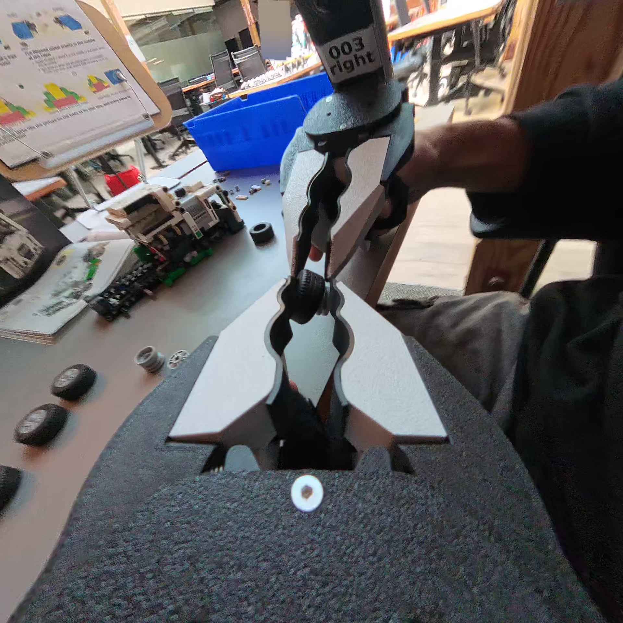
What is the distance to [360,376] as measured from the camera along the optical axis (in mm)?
79

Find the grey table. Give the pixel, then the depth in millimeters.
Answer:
(189, 313), 272 millimeters

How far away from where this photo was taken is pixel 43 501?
0.173m

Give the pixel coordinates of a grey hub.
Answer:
(324, 304)

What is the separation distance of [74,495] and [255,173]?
0.541 meters

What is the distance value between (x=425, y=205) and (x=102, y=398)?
1.865m

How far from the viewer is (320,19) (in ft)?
0.520

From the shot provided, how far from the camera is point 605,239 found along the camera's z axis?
290 mm

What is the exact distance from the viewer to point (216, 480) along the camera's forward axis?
0.168ft

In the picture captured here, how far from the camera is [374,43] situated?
0.556 feet

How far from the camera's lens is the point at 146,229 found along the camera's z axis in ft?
0.953

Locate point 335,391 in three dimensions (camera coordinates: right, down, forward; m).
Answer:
(0.007, 0.023, 0.077)

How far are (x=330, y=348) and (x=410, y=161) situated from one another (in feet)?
0.557

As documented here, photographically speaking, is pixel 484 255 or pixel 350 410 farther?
pixel 484 255

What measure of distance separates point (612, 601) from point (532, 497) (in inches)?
6.97

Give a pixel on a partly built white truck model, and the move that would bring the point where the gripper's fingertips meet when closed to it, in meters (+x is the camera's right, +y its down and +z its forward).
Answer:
(175, 215), offset (-0.157, -0.096, 0.148)

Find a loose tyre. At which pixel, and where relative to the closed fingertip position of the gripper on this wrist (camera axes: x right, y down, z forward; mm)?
[261, 232], offset (-62, -83, 169)

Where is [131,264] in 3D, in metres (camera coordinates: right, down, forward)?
(-0.256, -0.066, 0.371)

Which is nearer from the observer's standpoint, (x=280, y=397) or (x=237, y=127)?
(x=280, y=397)

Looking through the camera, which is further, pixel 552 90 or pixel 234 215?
pixel 552 90

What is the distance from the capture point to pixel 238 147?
1.780ft
